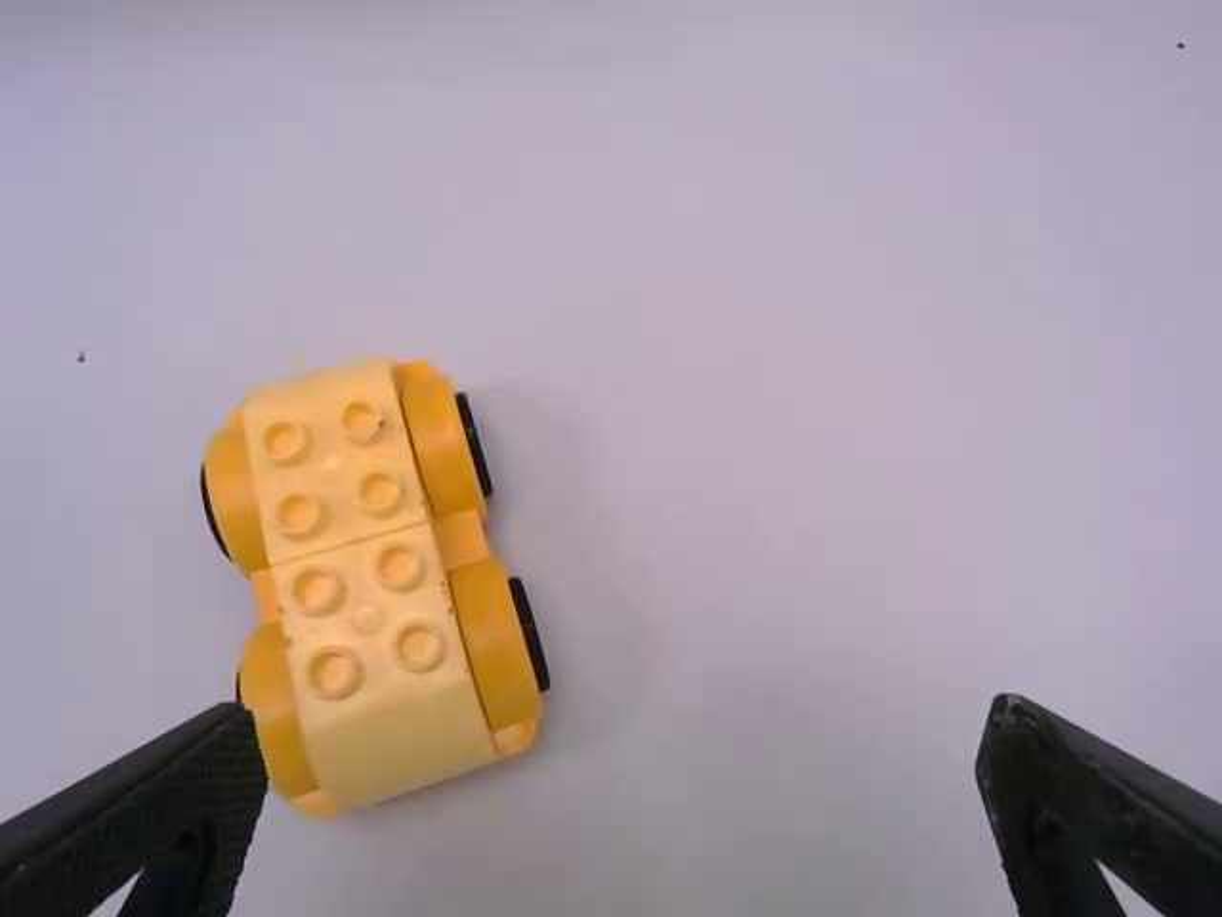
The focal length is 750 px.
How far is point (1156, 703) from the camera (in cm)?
18.9
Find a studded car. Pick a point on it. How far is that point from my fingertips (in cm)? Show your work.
Where the fingertips would meet: at (618, 741), depth: about 9.5 cm
Studded car: at (371, 572), depth: about 14.6 cm
Forward = object depth - fingertip depth = 14.6 - 9.5 = 5.1 cm
Right of the fingertips: about -4.8 cm
Down from the fingertips: about -1.4 cm
Total distance = sqrt(forward^2 + right^2 + down^2) = sqrt(5.1^2 + (-4.8)^2 + (-1.4)^2) = 7.1 cm
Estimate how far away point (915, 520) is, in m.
0.202
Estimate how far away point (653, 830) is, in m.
0.170
